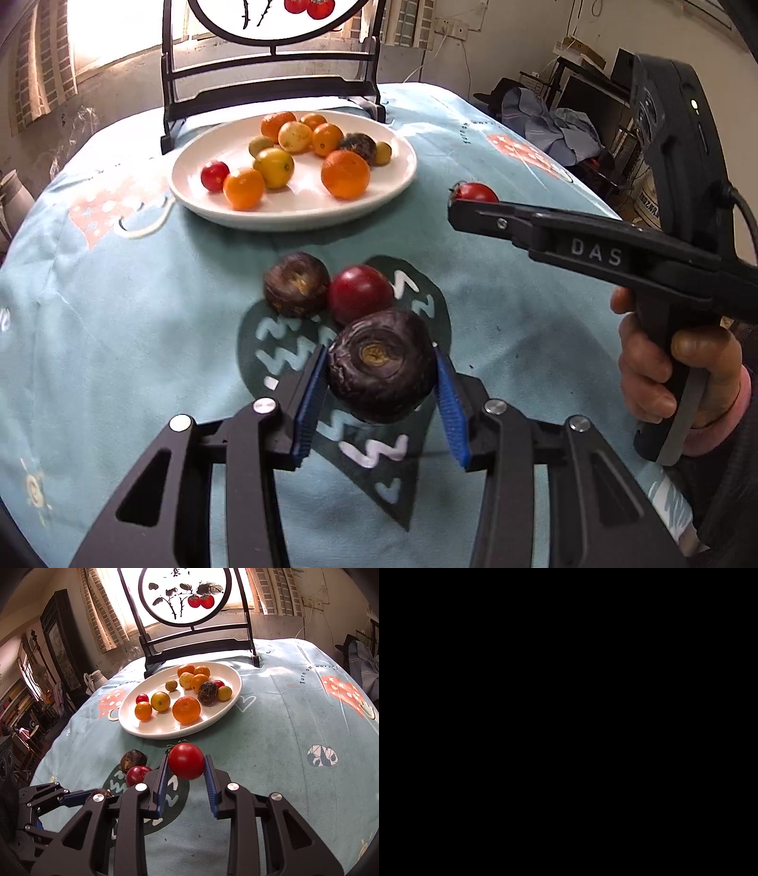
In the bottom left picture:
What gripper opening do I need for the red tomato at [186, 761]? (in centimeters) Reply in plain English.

Measured across, the red tomato at [186, 761] comes to 2.8 centimeters.

